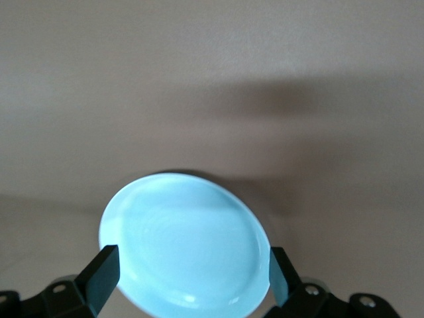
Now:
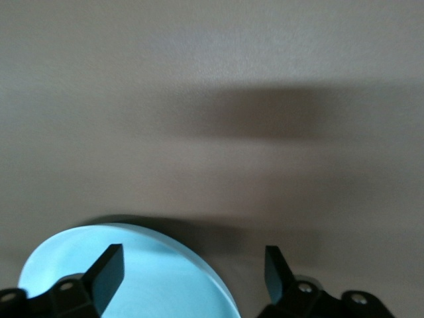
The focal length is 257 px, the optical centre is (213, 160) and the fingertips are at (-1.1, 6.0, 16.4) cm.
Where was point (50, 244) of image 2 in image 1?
[119, 196]
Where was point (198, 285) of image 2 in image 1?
[233, 217]
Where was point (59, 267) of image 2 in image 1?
[126, 214]
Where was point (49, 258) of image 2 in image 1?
[118, 208]
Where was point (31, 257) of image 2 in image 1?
[107, 208]
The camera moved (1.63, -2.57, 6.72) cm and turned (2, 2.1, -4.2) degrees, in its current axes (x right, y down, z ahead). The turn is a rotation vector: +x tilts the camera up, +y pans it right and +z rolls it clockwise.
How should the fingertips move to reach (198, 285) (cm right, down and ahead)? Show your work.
In image 1: (233, 217)
Lens distortion: small
Without the rotation = (233, 217) rotated by (-2, -2.1, 4.2) degrees = (219, 227)
Parallax in y = 227 - 285 = -58 px
Pixels from centre = 227 - 160 = 67 px
Depth = (focal length * move down - pixels from centre * move ahead) / parallax = (257 * (-2.57) - 67 * 6.72) / (-58) = (-660.49 - 450.24) / (-58) = -1110.73 / (-58) = 19.2 cm
Right of the camera = (x - centre x) * depth / focal length = (198 - 213) * 19.2 / 257 = -1.1 cm
Down from the camera = (y - centre y) * depth / focal length = (285 - 160) * 19.2 / 257 = 9.3 cm
Offset = (right, down, depth) - fingertips = (-1.1, 9.3, 19.2) - (-1.1, 6.0, 16.4) = (0.0, 3.3, 2.8) cm
Between the fingers? no
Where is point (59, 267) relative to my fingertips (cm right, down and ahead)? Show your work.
In image 1: (126, 214)
Lens distortion: small
Without the rotation = (126, 214) rotated by (-2, -2.1, 4.2) degrees = (111, 217)
Parallax in x = 111 - 59 = 52 px
Pixels from centre = 111 - 213 = -102 px
Depth = (focal length * move right - pixels from centre * move ahead) / parallax = (257 * 1.63 - (-102) * 6.72) / 52 = (418.91 - (-685.44)) / 52 = 1104.35 / 52 = 21.2 cm
Right of the camera: about -12.9 cm
Down from the camera: about 9.0 cm
Offset = (right, down, depth) - fingertips = (-12.9, 9.0, 21.2) - (-1.1, 6.0, 16.4) = (-11.8, 3.0, 4.8) cm
Between the fingers? no
